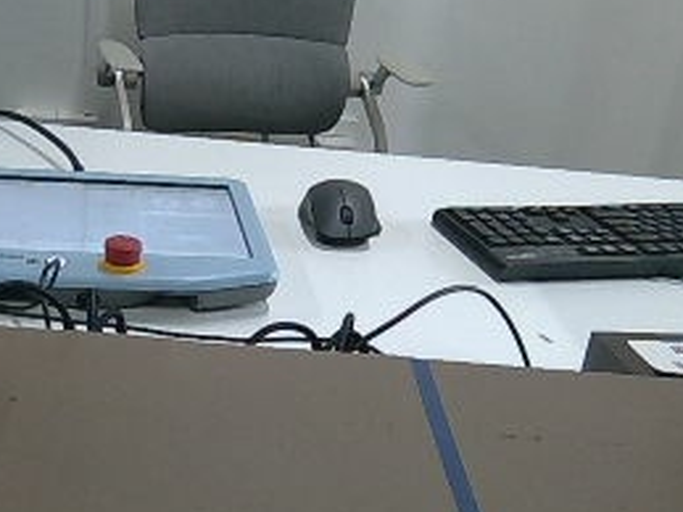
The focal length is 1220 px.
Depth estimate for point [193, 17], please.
89.2 in from the camera.
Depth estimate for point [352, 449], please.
It's 23.1 in away.
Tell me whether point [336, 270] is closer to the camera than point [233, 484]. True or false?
false
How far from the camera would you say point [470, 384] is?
26.3 in or so.
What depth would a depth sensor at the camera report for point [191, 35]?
Maybe 89.2 in.
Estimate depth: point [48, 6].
Approximately 95.7 in.
